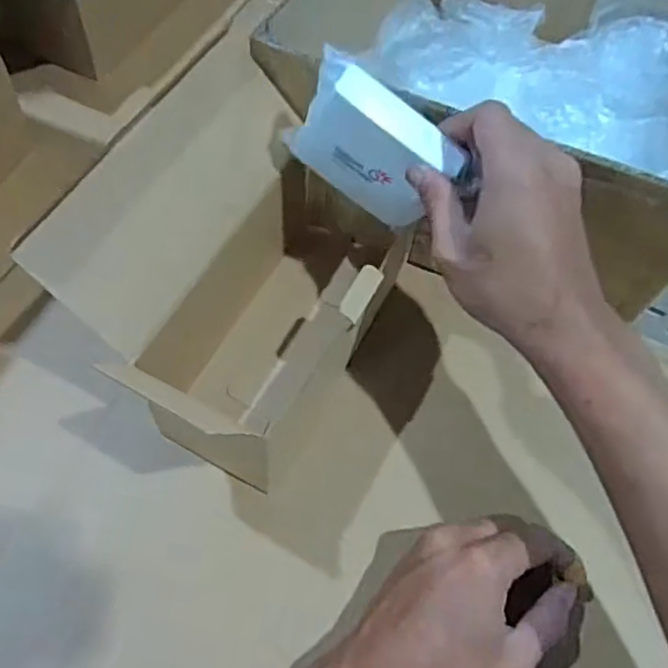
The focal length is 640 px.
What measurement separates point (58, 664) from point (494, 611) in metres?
0.249

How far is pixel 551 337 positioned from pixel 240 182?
208 mm

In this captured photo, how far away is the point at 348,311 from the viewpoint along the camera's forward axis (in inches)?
14.90

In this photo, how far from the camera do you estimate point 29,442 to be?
426mm

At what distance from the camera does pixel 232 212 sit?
15.72 inches

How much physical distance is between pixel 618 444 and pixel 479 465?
0.499ft

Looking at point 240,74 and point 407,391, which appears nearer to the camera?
point 240,74

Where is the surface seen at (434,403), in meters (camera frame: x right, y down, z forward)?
(0.067, 0.049, 0.464)

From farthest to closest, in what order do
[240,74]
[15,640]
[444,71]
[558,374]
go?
[444,71] → [240,74] → [15,640] → [558,374]

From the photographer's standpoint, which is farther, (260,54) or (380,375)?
(380,375)

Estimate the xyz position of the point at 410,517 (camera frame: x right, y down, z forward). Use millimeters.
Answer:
(46, 117, 420)

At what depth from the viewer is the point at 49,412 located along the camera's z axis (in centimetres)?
43.7

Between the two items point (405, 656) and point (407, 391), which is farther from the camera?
point (407, 391)

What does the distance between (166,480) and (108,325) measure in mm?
128

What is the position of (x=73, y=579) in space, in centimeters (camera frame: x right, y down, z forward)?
(-16.5, 15.4, 38.5)

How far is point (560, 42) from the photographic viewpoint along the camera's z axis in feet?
2.133

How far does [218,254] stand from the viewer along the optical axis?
39.8 centimetres

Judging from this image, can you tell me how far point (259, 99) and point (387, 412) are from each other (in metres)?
0.231

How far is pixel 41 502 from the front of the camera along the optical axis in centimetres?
40.9

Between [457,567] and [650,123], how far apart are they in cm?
40.3

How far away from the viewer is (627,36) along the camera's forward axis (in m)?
0.577

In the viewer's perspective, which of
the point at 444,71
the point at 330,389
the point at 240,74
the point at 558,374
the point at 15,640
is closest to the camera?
the point at 558,374

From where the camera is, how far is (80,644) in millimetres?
366
